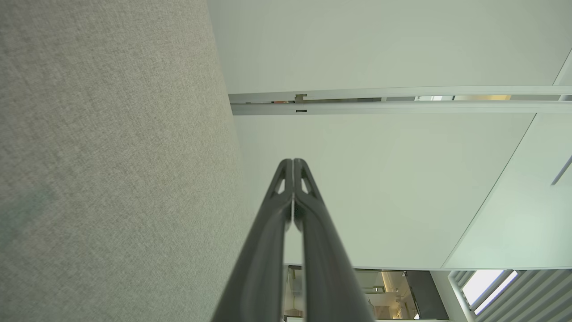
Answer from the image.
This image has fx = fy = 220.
Need to know the nearer one: the point at 456,144 or the point at 297,12. the point at 297,12
The point at 73,112 to the point at 441,58, how far (inches)? A rough figure will do. 30 inches
Which is farther away in this picture, the point at 203,197 or the point at 441,58? the point at 441,58
Can you see whether the point at 367,43 or the point at 73,112 is farther from the camera? the point at 367,43
What is the Euclidean distance between the point at 297,12 and the point at 367,43 (inches)? A rough figure will do. 8 inches
Estimate depth: the point at 88,233. Use inches. A rough figure will do. 5 inches
dist the point at 456,144 to the point at 203,197 (inches)? A rough figure will do. 32 inches
